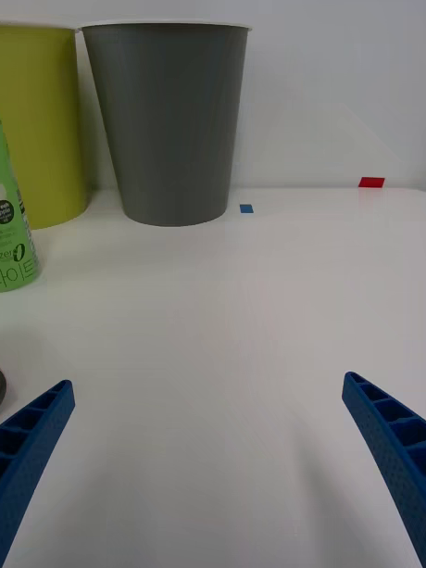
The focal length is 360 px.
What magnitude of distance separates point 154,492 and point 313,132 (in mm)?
581

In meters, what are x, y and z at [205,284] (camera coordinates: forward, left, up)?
(0.365, 0.008, -0.001)

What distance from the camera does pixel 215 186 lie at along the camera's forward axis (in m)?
0.487

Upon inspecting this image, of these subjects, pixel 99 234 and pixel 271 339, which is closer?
pixel 271 339

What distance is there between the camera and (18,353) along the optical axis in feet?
0.910

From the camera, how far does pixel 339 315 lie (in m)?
0.325

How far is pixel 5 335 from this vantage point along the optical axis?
0.294 meters

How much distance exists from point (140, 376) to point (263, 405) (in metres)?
0.089

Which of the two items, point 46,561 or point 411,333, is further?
point 411,333

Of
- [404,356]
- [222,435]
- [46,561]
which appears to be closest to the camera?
[46,561]

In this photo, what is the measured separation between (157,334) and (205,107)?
275mm

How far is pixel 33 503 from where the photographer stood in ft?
0.602

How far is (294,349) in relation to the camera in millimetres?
286

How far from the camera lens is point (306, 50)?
53.3 cm

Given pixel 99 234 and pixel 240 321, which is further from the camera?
pixel 99 234

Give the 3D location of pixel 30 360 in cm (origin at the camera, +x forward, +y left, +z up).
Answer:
(27.1, 13.8, -5.8)

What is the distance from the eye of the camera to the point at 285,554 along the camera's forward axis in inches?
6.57

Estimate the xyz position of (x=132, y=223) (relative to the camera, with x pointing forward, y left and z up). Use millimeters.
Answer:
(498, 110, 83)

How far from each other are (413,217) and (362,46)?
26.4 cm

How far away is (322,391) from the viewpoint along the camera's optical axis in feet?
0.821

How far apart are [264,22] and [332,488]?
22.69 inches

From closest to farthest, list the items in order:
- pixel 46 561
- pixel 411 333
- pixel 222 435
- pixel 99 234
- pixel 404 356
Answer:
pixel 46 561, pixel 222 435, pixel 404 356, pixel 411 333, pixel 99 234

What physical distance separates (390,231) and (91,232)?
1.308 feet
